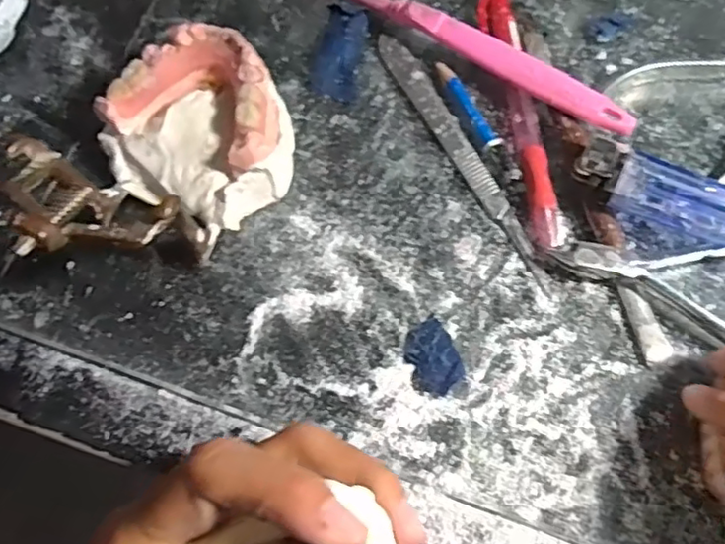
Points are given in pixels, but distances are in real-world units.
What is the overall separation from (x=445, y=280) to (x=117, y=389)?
5.45 inches

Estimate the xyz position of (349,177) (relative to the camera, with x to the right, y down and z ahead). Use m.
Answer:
(-0.004, -0.040, 0.274)

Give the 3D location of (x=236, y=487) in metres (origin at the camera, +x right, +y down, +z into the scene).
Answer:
(-0.028, 0.049, 0.138)

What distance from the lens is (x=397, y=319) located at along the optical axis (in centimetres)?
25.0

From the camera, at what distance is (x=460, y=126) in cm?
27.6

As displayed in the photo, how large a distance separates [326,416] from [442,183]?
110 millimetres

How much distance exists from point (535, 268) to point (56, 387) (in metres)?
0.199

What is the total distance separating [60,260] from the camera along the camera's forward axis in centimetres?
26.6

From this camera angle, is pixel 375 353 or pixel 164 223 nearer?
pixel 164 223

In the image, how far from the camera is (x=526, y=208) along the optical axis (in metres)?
0.260

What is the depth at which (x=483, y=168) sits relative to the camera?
0.882 ft

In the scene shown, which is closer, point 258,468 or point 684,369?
point 258,468

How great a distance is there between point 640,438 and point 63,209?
0.718 ft

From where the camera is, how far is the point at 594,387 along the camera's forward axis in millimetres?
234

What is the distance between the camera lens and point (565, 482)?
8.77 inches

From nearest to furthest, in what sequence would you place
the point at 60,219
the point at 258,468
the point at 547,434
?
the point at 258,468 → the point at 60,219 → the point at 547,434

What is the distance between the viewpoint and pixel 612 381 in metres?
0.235

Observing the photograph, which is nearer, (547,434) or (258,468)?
(258,468)

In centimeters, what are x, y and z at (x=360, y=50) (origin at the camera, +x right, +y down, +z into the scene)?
(0.0, -9.9, 29.4)

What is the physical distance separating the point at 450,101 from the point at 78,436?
0.683 ft

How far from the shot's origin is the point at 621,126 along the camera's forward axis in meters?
0.254

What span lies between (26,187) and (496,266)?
6.86 inches

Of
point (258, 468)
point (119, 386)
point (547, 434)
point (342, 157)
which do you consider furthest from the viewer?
point (342, 157)
